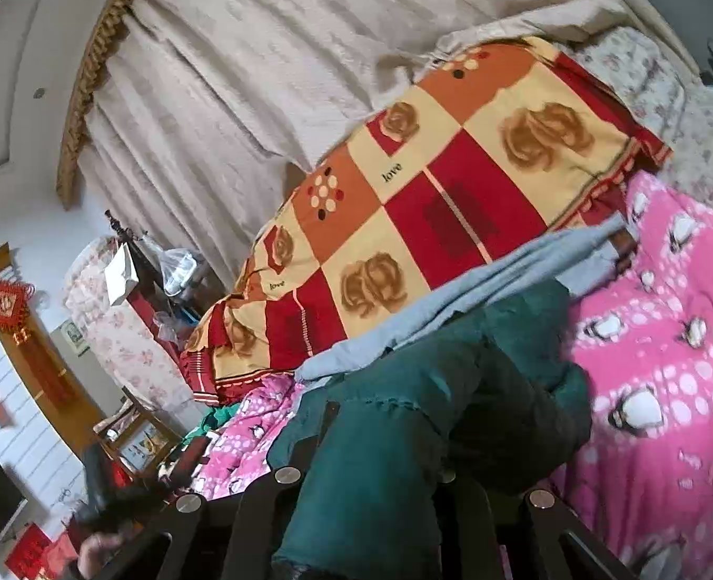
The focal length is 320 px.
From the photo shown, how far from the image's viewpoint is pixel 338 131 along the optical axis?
0.900 metres

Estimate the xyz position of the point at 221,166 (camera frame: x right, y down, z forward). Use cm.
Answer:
(-55.4, -52.6, 120.6)

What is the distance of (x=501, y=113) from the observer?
0.522 metres

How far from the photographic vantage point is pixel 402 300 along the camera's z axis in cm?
71.4

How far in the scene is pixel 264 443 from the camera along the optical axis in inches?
28.05

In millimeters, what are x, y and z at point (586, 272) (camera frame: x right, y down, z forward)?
(336, -36, 390)

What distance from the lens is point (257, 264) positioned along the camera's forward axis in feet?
3.501

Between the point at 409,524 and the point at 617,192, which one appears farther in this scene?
the point at 617,192

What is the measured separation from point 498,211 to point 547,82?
0.945ft

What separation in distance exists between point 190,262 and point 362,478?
150.8 cm

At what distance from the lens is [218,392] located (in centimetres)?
87.1

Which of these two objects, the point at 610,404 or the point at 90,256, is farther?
the point at 90,256

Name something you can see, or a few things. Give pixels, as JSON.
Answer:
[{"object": "dark green puffy jacket", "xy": [406, 408]}]

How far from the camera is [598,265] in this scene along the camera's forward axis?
14.56 inches

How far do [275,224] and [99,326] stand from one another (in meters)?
1.325

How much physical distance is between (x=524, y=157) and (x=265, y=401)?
0.831 metres

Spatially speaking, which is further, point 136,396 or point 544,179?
point 136,396

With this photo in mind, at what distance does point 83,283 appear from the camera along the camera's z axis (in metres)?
1.374
